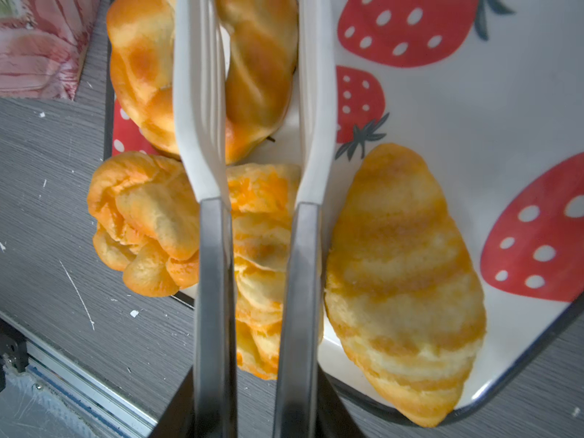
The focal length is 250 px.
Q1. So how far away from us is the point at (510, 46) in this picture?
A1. roughly 11.5 centimeters

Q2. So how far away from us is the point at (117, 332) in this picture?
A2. roughly 22.8 centimeters

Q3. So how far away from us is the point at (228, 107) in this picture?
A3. roughly 11.3 centimeters

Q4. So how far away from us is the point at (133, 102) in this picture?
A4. roughly 12.5 centimeters

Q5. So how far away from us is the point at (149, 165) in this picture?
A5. roughly 12.4 centimeters

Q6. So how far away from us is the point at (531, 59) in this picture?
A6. roughly 11.5 centimeters

